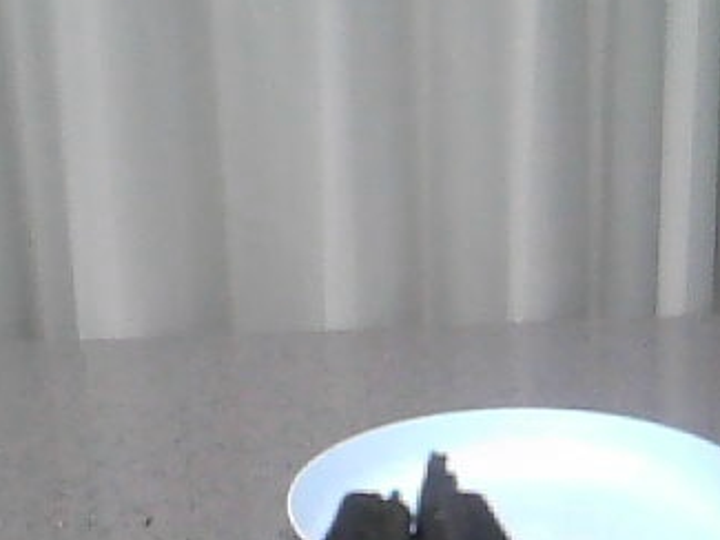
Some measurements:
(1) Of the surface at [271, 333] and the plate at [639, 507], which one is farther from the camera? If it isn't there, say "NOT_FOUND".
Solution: surface at [271, 333]
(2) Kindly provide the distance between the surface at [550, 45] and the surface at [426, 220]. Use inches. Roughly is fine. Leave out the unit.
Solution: 6
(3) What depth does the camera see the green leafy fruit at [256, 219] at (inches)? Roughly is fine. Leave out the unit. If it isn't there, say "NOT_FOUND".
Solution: NOT_FOUND
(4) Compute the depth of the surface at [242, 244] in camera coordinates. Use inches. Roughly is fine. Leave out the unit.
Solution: 30
